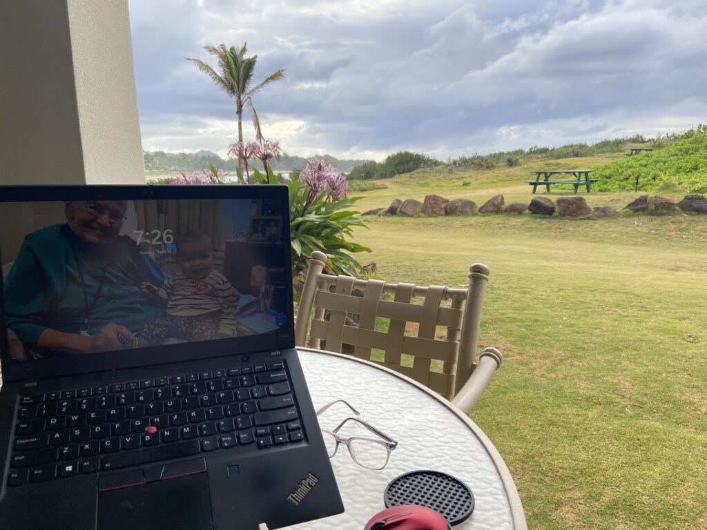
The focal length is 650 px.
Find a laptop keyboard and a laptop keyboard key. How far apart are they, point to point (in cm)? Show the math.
Laptop keyboard: at (152, 421), depth ≈ 65.6 cm
Laptop keyboard key: at (150, 455), depth ≈ 63.0 cm
Offset in the image plane ≈ 2.7 cm
Depth offset = 65.6 - 63.0 = 2.6 cm
Total distance = √(offset in the image plane² + depth offset²) = √(2.7² + 2.6²) = 3.7 cm
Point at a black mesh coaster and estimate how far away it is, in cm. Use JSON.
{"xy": [432, 494], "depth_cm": 64.0}
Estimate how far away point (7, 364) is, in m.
0.672
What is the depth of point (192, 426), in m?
0.659
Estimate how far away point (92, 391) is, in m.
0.678
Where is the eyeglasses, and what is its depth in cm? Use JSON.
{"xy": [358, 443], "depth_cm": 76.1}
